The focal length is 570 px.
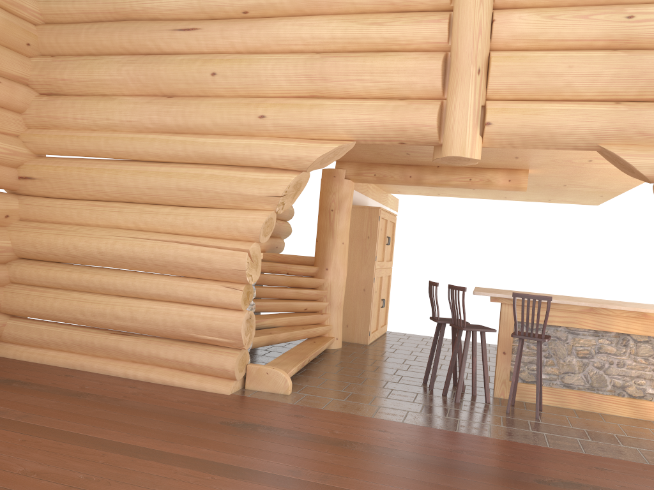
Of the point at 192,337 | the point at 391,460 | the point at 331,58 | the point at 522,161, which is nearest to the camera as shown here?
the point at 391,460

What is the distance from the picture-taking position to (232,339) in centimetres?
599

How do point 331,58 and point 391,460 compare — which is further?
point 331,58

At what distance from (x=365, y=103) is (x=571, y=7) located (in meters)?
2.09

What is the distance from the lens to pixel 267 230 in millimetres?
6194

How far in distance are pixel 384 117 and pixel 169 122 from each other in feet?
7.92

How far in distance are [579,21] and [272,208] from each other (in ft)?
11.4

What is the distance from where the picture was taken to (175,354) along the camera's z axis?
244 inches

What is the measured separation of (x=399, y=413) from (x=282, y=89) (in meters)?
3.59

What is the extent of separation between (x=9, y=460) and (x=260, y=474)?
172cm

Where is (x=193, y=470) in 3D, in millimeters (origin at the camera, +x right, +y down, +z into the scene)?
(-939, 1585, 3977)

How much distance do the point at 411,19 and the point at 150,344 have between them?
443cm

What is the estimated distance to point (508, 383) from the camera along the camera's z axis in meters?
6.81

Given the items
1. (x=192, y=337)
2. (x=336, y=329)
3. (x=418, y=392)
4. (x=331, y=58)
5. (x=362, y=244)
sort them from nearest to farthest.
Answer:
1. (x=331, y=58)
2. (x=192, y=337)
3. (x=418, y=392)
4. (x=336, y=329)
5. (x=362, y=244)

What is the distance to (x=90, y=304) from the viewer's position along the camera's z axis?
21.3ft

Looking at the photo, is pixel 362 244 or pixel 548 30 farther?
pixel 362 244

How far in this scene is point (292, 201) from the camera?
636 cm

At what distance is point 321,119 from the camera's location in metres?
5.79

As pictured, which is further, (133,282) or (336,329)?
(336,329)

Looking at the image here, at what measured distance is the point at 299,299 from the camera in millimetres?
9017

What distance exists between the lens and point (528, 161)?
25.4 ft

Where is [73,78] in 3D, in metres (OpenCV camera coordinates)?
(-2.97, -1.95, 6.64)

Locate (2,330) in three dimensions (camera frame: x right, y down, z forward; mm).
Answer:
(-3902, 1026, 6818)
